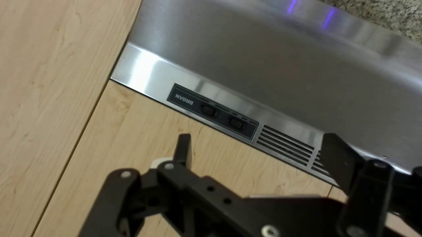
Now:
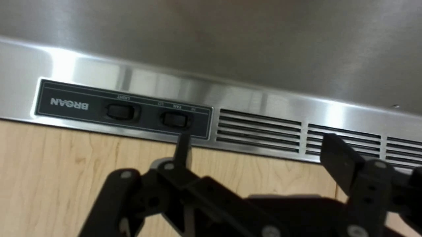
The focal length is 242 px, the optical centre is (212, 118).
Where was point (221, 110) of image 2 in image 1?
[264, 125]
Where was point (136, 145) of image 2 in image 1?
[211, 131]
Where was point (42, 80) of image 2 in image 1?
[175, 83]
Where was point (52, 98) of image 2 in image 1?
[176, 94]
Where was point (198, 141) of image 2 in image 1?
[245, 139]
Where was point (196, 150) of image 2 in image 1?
[243, 144]
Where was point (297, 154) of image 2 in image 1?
[305, 167]
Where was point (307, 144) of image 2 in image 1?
[314, 163]
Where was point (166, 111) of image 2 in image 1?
[233, 117]
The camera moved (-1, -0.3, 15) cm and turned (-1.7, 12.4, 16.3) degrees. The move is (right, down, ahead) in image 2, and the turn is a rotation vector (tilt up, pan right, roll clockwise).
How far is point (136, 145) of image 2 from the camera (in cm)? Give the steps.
Same point in image 1: (211, 131)
Lens distortion: small
Corrected for the turn = (211, 131) rotated by (1.7, -12.4, -16.3) degrees = (161, 131)
Disparity in x = 161 - 136 = 25 px
Pixels from centre = 161 - 212 = -51 px
Depth = (focal length * move right - pixels from centre * move ahead) / disparity = (242 * (-1) - (-51) * 15) / 25 = (-242 - (-765)) / 25 = 523 / 25 = 20.9 cm
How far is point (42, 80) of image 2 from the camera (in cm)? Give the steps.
Same point in image 1: (175, 83)
Lens distortion: small
Corrected for the turn = (175, 83) rotated by (1.7, -12.4, -16.3) degrees = (109, 94)
Disparity in x = 109 - 42 = 67 px
Pixels from centre = 109 - 212 = -103 px
Depth = (focal length * move right - pixels from centre * move ahead) / disparity = (242 * (-1) - (-103) * 15) / 67 = (-242 - (-1545)) / 67 = 1303 / 67 = 19.4 cm
